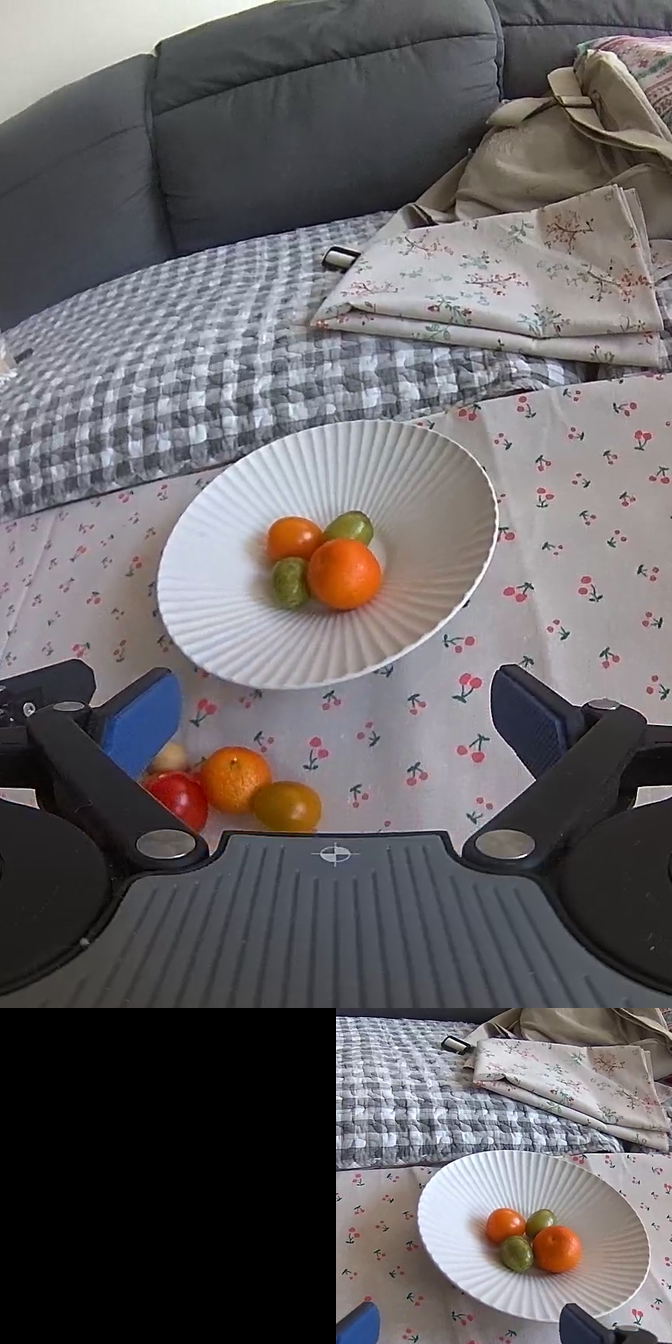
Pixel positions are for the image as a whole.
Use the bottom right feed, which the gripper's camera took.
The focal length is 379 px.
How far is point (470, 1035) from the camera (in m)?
0.68
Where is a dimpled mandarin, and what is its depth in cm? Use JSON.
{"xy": [557, 1248], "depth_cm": 31.8}
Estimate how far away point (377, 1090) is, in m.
0.44
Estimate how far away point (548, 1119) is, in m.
0.49
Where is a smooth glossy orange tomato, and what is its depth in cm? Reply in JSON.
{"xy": [506, 1225], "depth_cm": 34.2}
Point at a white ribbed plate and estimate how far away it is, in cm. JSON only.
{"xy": [607, 1204], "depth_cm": 37.6}
